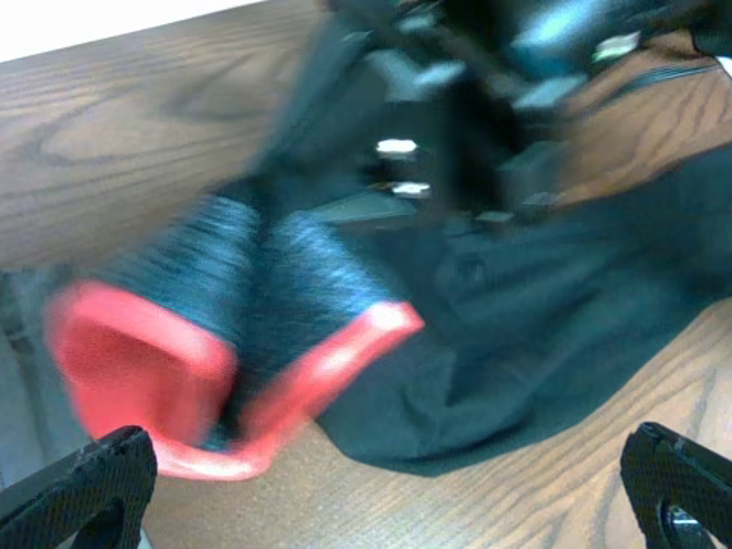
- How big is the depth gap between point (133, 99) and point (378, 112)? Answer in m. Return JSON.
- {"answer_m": 0.291}
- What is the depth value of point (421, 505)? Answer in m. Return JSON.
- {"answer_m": 0.322}
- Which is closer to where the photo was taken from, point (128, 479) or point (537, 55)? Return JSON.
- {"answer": "point (128, 479)"}
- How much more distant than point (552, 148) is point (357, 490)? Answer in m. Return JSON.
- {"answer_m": 0.176}
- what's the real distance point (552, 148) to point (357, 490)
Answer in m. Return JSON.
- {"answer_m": 0.257}
